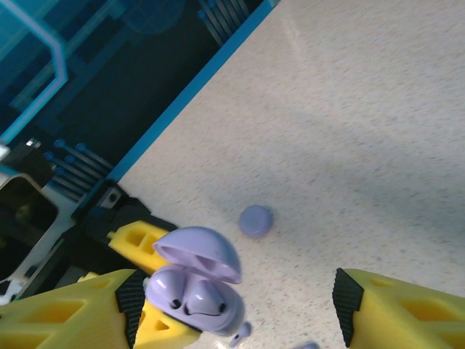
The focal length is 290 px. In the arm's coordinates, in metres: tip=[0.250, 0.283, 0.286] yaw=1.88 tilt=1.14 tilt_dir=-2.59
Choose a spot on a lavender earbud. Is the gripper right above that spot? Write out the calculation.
Lavender earbud: at (205, 301)
Going straight down, the gripper lands at: (361, 347)
Offset right in the picture ~ -0.027 m
Offset up in the picture ~ 0.001 m
Picture right, in the arm's axes = (cos(yaw), sin(yaw)) = (cos(1.88), sin(1.88)) = (-0.304, 0.953)
Picture up, in the arm's axes = (-sin(yaw), cos(yaw)) = (-0.953, -0.304)
Move = offset right * picture right + offset up * picture up = -0.027 * (-0.304, 0.953) + 0.001 * (-0.953, -0.304) = (0.007, -0.026) m
Goal = tip + move = (0.250, 0.283) + (0.007, -0.026) = (0.257, 0.257) m
Length of the move = sqrt(0.007**2 + (-0.026)**2) = 0.027 m
Lined up (within 0.02 m)? 0.027 >= 0.02, so no
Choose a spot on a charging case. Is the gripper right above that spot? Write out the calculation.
Charging case: at (197, 251)
Going straight down, the gripper lands at: (361, 347)
Offset right in the picture ~ -0.027 m
Offset up in the picture ~ 0.021 m
Picture right, in the arm's axes = (cos(yaw), sin(yaw)) = (cos(1.88), sin(1.88)) = (-0.304, 0.953)
Picture up, in the arm's axes = (-sin(yaw), cos(yaw)) = (-0.953, -0.304)
Move = offset right * picture right + offset up * picture up = -0.027 * (-0.304, 0.953) + 0.021 * (-0.953, -0.304) = (-0.012, -0.032) m
Goal = tip + move = (0.250, 0.283) + (-0.012, -0.032) = (0.238, 0.251) m
Length of the move = sqrt((-0.012)**2 + (-0.032)**2) = 0.034 m
Lined up (within 0.02 m)? 0.034 >= 0.02, so no
